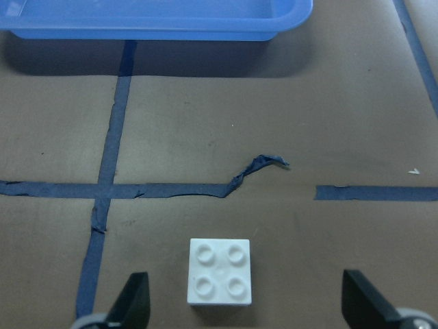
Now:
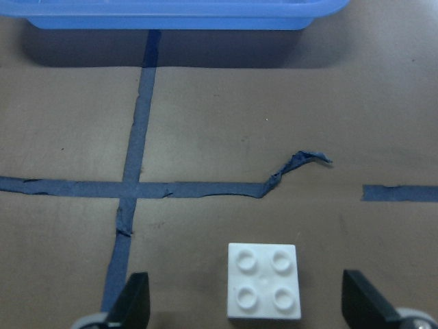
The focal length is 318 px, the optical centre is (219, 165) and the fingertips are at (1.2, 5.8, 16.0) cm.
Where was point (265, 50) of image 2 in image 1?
[233, 60]
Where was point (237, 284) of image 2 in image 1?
[197, 274]
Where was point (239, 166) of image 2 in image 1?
[206, 168]
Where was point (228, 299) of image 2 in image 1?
[188, 287]
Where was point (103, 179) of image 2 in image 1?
[80, 181]
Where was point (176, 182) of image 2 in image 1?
[148, 184]
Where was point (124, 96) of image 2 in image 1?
[100, 104]
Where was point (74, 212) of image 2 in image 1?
[52, 212]
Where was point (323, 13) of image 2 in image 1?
[285, 27]
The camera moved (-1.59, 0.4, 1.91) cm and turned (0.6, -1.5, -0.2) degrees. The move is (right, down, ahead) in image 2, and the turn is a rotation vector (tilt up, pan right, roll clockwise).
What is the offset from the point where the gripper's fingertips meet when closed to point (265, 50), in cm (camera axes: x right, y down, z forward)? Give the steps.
In image 1: (233, 60)
Lens distortion: small
Corrected for the turn = (233, 60) rotated by (-0.6, 1.5, 0.2) degrees = (242, 64)
Disparity in x = 242 − 265 = -23 px
Pixels from centre = 242 − 219 = 23 px
Depth = (focal length × move right − pixels from centre × move ahead) / disparity = (318 × (-1.59) − 23 × 1.91) / (-23) = (-505.62 − 43.93) / (-23) = -549.55 / (-23) = 23.9 cm
Right of the camera = (x − centre x) × depth / focal length = (265 − 219) × 23.9 / 318 = 3.5 cm
Down from the camera = (y − centre y) × depth / focal length = (50 − 165) × 23.9 / 318 = -8.6 cm
Offset = (right, down, depth) − fingertips = (3.5, -8.6, 23.9) − (1.2, 5.8, 16.0) = (2.3, -14.4, 7.9) cm
Between the fingers? no
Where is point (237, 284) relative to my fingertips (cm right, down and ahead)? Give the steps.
In image 1: (197, 274)
Lens distortion: small
Corrected for the turn = (197, 274) rotated by (-0.6, 1.5, 0.2) degrees = (205, 278)
Disparity in x = 205 − 237 = -32 px
Pixels from centre = 205 − 219 = -14 px
Depth = (focal length × move right − pixels from centre × move ahead) / disparity = (318 × (-1.59) − (-14) × 1.91) / (-32) = (-505.62 − (-26.74)) / (-32) = -478.88 / (-32) = 15.0 cm
Right of the camera = (x − centre x) × depth / focal length = (237 − 219) × 15.0 / 318 = 0.8 cm
Down from the camera = (y − centre y) × depth / focal length = (284 − 165) × 15.0 / 318 = 5.6 cm
Offset = (right, down, depth) − fingertips = (0.8, 5.6, 15.0) − (1.2, 5.8, 16.0) = (-0.4, -0.2, -1.0) cm
Between the fingers? yes
